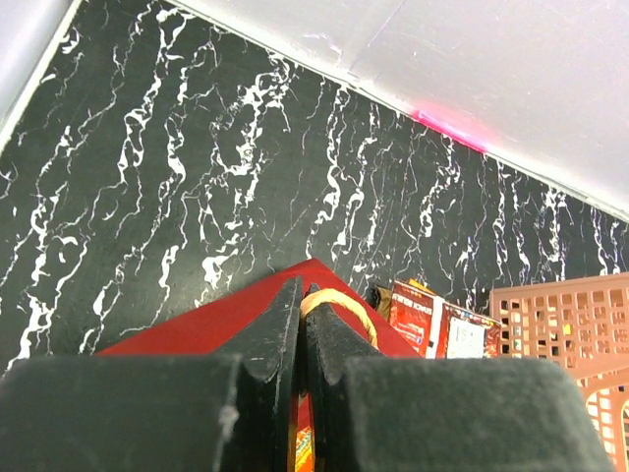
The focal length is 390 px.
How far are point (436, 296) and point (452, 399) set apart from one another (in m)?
0.540

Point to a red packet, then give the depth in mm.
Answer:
(418, 307), 520 mm

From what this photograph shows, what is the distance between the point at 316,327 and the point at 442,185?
2.002 feet

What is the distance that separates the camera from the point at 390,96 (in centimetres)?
64.5

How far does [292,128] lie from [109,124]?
0.242 meters

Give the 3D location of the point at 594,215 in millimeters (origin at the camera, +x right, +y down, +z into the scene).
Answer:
(597, -48, 791)

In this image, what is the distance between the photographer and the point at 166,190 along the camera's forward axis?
47.6cm

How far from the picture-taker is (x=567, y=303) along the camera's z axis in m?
0.519

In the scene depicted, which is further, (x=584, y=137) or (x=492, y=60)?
(x=584, y=137)

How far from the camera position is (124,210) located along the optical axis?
0.453 m

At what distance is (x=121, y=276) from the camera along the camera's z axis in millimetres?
436

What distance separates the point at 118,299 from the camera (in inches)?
16.91

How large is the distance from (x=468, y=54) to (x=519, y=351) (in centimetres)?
44.1

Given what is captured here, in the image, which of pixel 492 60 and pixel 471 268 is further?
pixel 471 268

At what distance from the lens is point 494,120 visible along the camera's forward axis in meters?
0.659

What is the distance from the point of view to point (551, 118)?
632 mm

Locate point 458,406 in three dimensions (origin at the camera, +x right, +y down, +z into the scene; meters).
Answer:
(0.012, 0.014, 0.031)
